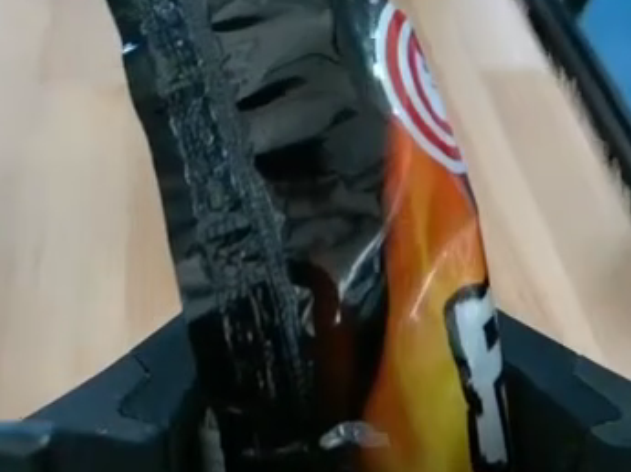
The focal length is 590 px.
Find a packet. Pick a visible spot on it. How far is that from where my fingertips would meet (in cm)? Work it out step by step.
Where the fingertips would meet: pixel (330, 301), depth: about 11.0 cm
Packet: pixel (326, 240), depth: about 6.8 cm
Forward = object depth - fingertip depth = 6.8 - 11.0 = -4.2 cm
Right of the fingertips: about -0.4 cm
Down from the fingertips: about -1.4 cm
Total distance = sqrt(forward^2 + right^2 + down^2) = sqrt((-4.2)^2 + (-0.4)^2 + (-1.4)^2) = 4.4 cm
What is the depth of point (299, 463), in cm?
6.7
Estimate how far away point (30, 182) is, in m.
0.261
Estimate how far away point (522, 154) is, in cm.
29.8
